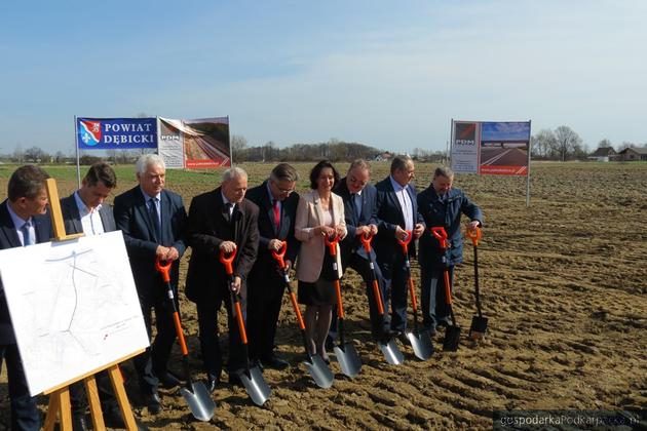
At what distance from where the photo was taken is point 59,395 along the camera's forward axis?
2896mm

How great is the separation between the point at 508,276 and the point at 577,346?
2764 millimetres

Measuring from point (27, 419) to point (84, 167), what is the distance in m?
48.8

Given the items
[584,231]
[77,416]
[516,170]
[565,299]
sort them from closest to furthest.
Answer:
[77,416], [565,299], [584,231], [516,170]

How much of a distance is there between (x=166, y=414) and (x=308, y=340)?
1.32 metres

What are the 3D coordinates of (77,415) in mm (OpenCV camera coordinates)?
(-1765, 1434, 3695)

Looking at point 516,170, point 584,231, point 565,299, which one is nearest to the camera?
point 565,299

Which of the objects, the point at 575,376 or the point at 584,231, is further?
the point at 584,231

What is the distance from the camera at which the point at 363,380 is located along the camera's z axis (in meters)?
4.48

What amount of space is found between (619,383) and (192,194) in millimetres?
18522

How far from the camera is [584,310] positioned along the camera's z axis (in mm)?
6195

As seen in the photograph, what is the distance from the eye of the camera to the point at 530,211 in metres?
14.7

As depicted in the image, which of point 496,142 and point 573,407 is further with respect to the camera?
point 496,142

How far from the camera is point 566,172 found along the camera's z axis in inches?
1516

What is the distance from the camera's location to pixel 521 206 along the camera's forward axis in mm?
15922

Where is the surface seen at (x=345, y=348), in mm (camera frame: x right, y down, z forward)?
(200, 1205, 4664)

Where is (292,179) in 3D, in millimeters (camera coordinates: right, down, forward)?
(-260, -302, 4266)

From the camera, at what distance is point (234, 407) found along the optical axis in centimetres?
400

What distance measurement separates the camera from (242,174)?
3963 mm

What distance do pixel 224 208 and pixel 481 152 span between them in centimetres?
1227

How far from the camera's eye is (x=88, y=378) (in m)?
3.01

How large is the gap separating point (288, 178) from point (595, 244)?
8120mm

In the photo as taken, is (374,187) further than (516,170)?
No
